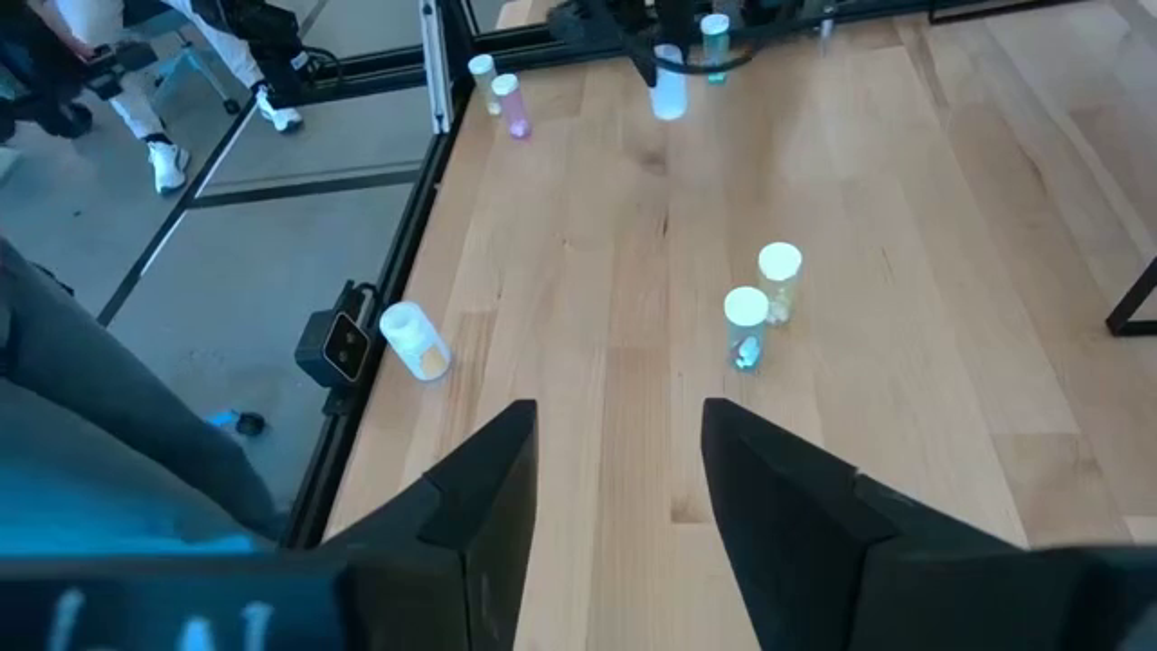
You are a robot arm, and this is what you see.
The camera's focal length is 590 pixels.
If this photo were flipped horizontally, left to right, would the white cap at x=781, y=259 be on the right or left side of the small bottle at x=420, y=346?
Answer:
Left
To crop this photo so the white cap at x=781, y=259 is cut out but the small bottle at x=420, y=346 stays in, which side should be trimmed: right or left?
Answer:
Right
